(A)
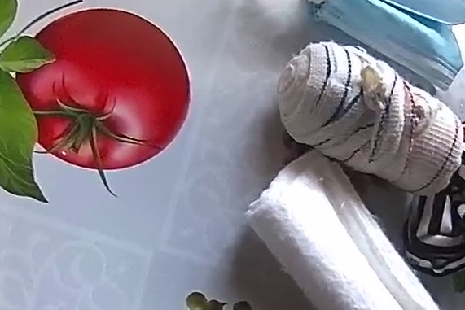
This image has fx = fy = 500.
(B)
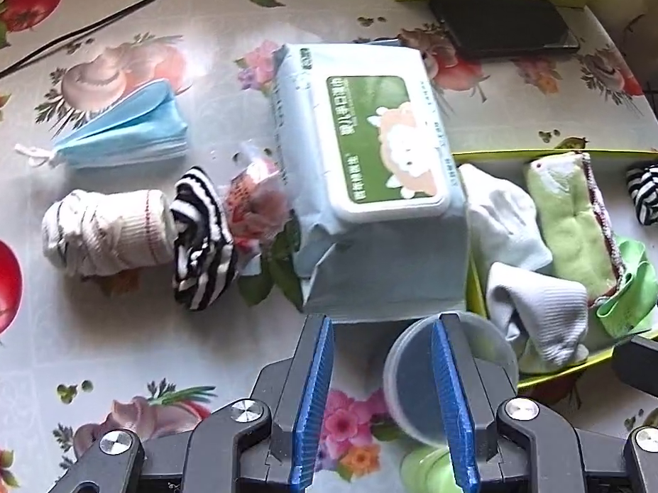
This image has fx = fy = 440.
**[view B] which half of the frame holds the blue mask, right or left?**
left

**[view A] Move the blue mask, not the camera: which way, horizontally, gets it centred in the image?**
left

